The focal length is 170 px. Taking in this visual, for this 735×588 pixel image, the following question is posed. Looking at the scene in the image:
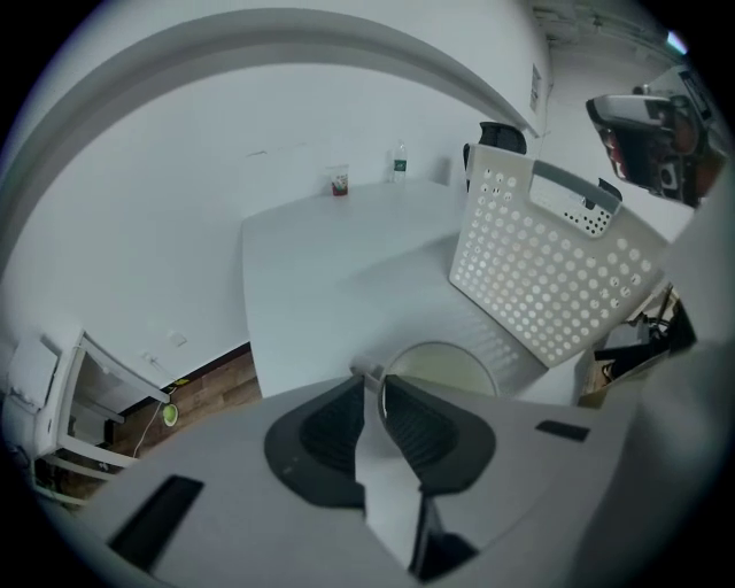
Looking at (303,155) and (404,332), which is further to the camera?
(303,155)

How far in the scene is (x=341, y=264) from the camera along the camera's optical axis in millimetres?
343

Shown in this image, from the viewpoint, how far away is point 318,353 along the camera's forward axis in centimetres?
21.3

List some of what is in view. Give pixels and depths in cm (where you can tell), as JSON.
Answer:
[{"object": "small clear cup", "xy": [337, 180]}, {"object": "bottle", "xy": [399, 164], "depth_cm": 78.0}]

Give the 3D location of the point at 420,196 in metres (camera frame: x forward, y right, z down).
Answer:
(0.671, 0.215, -0.415)

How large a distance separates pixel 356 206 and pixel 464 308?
1.693ft

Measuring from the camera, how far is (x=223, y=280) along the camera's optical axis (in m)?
0.673

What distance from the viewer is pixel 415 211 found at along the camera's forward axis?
0.541 m

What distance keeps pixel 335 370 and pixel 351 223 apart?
1.354ft

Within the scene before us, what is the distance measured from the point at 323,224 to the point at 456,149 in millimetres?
1269

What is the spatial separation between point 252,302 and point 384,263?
259mm

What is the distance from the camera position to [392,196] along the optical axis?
0.660 meters

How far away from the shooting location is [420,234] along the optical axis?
427mm

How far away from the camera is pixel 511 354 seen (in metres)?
0.200

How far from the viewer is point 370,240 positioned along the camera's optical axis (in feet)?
1.337

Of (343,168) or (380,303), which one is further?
(343,168)

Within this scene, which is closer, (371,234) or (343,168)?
(371,234)

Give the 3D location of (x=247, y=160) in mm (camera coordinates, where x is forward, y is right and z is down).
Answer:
(470, -460, -500)
